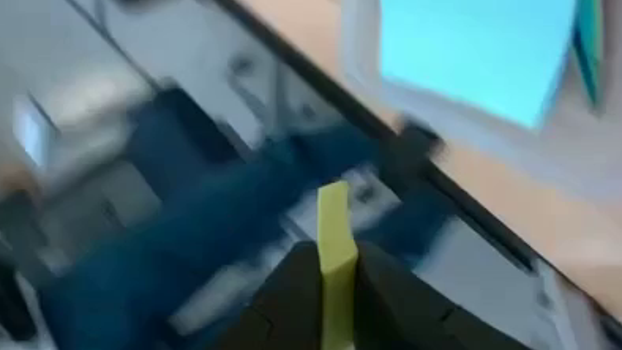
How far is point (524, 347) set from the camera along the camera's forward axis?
2.53 inches

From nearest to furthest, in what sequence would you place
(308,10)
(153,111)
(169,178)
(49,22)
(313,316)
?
(313,316) → (308,10) → (153,111) → (169,178) → (49,22)

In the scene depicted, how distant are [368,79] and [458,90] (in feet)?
0.156

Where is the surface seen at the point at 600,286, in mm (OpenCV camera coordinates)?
(143, 55, 261)

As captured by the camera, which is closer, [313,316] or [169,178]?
[313,316]

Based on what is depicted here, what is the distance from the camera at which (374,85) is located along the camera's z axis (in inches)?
10.02

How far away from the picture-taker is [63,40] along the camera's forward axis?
273.7cm

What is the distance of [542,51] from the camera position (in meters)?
0.194

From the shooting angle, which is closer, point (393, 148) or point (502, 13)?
point (502, 13)

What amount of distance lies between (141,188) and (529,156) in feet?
4.656

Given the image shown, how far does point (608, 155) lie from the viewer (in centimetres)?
20.9

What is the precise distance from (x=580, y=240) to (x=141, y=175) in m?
1.425

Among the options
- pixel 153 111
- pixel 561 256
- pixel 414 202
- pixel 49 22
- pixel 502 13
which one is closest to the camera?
pixel 502 13

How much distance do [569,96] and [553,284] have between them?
11.1 cm

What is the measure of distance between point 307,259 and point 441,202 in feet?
0.725

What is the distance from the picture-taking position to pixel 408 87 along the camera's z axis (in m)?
0.244

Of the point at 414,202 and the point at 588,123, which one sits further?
the point at 414,202

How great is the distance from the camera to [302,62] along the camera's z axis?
12.53 inches

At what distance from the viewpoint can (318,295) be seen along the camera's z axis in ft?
0.262

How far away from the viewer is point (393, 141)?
0.296 m

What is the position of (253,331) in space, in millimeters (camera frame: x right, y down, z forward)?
(-8, 20, 66)

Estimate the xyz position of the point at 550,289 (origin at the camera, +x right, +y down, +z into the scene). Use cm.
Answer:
(12.4, 6.0, 27.2)

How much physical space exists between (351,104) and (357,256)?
22.2cm
